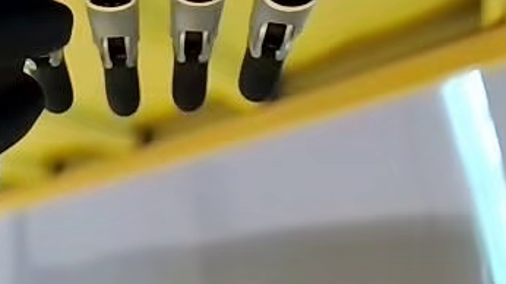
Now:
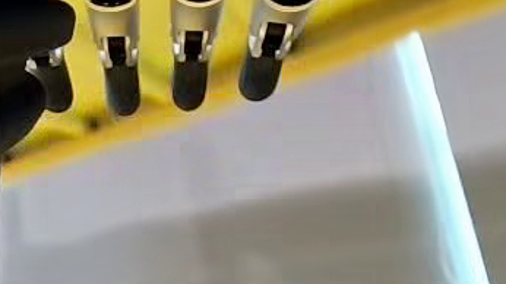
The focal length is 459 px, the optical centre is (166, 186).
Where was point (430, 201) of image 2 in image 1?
[477, 252]
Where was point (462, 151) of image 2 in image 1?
out of view
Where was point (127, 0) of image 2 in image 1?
on the gripper
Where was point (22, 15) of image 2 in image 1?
on the gripper
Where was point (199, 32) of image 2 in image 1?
on the gripper
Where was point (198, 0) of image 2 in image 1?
on the gripper
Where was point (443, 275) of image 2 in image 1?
out of view
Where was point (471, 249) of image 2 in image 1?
out of view
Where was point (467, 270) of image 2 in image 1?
out of view
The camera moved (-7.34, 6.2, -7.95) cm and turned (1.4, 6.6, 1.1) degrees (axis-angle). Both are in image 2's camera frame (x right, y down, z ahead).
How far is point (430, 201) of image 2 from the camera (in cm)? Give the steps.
In image 1: (477, 252)
Lens distortion: small
With the camera's turn undone = (477, 252) rotated by (-1.4, -6.6, -1.1) degrees = (407, 254)
Parallax in y = 254 - 201 = 53 px
Pixels from centre = 254 - 186 = 68 px
Depth = (focal length · move down - pixels from centre · move ahead) / parallax = (459 · 6.2 - 68 · (-7.95)) / 53 = (2845.8 - (-540.6)) / 53 = 3386.4 / 53 = 63.9 cm
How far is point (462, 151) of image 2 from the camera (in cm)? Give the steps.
In image 1: out of view, so can't triangulate
Depth by eye ≈ 62.3 cm
